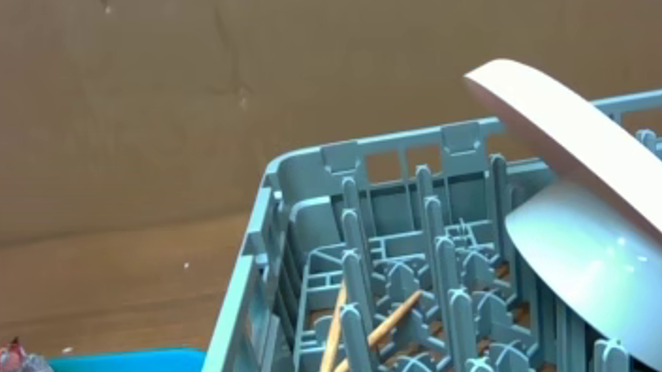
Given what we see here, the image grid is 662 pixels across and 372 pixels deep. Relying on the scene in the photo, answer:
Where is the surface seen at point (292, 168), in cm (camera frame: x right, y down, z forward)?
(-2.9, -1.4, 47.6)

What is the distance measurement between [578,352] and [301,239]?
0.830 ft

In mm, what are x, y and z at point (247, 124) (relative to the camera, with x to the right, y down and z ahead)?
(-82, -60, 610)

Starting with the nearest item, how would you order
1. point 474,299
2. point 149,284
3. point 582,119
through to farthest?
point 582,119
point 474,299
point 149,284

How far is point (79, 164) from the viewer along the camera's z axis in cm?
64.2

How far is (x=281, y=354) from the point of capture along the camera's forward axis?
36.0cm

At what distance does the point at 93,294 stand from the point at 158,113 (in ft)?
0.606

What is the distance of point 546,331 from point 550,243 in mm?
92

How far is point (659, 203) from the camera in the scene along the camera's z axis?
243mm

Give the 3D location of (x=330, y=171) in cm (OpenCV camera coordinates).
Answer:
(0.0, -1.1, 48.1)

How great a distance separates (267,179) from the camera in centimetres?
44.7

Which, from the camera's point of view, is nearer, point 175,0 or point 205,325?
point 205,325

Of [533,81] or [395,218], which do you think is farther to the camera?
[395,218]

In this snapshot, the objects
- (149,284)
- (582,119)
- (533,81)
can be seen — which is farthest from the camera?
(149,284)

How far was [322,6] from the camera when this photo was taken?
559 mm

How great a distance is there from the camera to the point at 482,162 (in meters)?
0.472

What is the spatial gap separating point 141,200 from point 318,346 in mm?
337

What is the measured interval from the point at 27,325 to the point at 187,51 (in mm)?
280

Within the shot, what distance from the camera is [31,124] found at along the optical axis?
628 millimetres

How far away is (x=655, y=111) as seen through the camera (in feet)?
1.505

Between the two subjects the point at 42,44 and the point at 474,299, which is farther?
the point at 42,44

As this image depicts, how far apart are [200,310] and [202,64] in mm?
239

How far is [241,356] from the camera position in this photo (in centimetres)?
28.1
